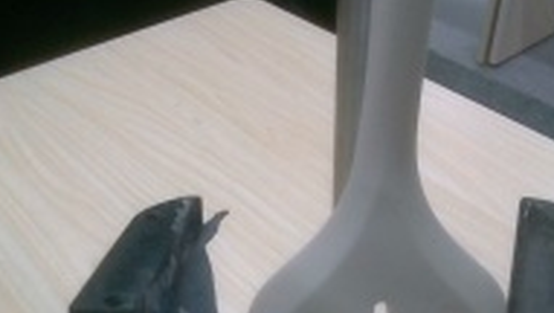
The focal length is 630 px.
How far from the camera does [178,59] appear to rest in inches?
25.65

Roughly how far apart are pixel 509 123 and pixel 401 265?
1.579 ft

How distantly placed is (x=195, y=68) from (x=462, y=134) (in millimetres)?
268

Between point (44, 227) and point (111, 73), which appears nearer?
point (44, 227)

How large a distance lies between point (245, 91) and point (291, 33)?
0.428ft

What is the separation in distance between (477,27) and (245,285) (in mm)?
2228

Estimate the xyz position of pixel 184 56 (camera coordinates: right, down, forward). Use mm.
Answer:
(-94, -101, 655)

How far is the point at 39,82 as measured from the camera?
61.9cm

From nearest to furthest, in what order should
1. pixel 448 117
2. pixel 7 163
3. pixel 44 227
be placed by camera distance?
pixel 44 227 < pixel 7 163 < pixel 448 117

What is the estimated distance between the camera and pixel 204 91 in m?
0.60

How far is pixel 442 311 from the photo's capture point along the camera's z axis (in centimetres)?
11.9

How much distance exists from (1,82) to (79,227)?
0.788 ft

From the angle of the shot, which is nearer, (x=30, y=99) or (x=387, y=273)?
(x=387, y=273)

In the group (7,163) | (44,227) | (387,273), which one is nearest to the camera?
(387,273)

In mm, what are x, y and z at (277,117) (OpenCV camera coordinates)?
(1, -34, 564)

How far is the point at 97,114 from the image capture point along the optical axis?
0.57 metres

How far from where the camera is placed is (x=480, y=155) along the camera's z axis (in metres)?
0.52

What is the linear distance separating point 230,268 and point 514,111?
67.87 inches

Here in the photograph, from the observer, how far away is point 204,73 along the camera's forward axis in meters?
0.63

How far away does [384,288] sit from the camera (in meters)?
0.12

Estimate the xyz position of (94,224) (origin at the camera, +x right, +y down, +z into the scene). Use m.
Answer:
(-0.130, 0.049, 0.455)

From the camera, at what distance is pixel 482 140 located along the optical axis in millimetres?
531

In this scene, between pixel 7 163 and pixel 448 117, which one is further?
pixel 448 117
